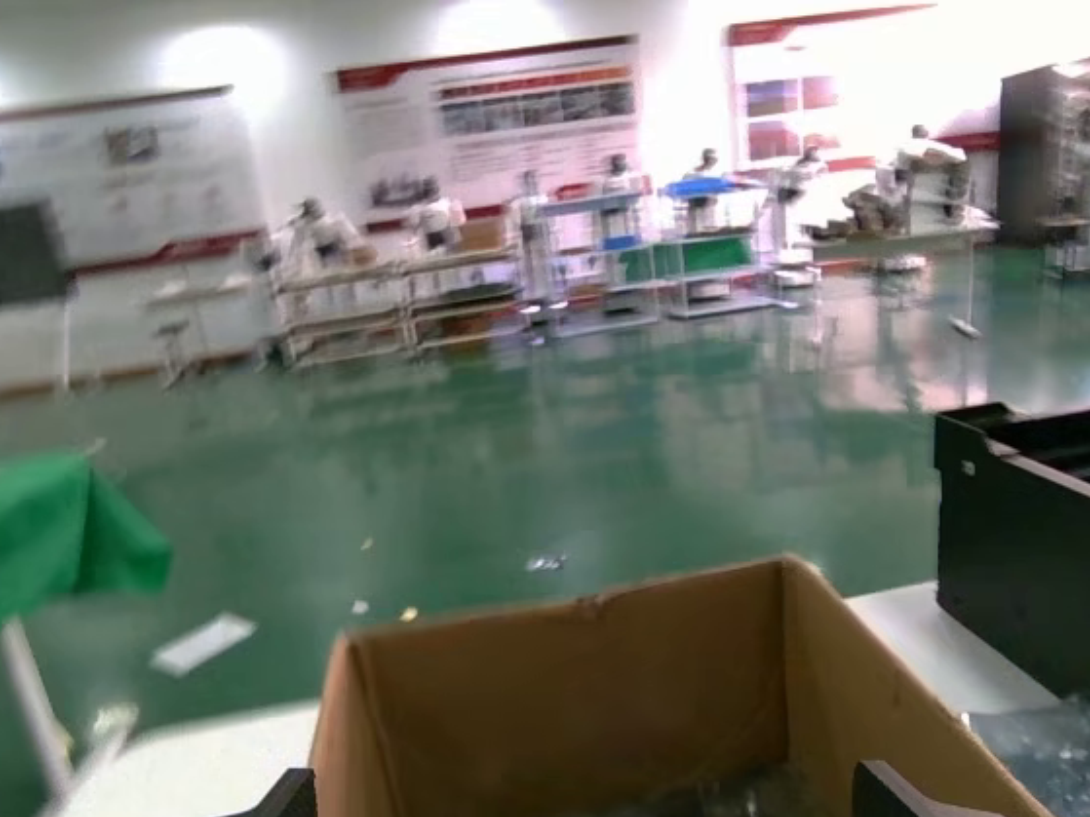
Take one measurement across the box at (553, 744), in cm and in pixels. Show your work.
Actual span ~ 24.9 cm
Opposite edges: (313, 761), (955, 716)
Apparent span = sqrt((955 - 313)**2 + (761 - 716)**2) = 644 px
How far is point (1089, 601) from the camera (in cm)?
45.9
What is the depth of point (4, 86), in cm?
554.8
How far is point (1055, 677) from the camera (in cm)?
50.0
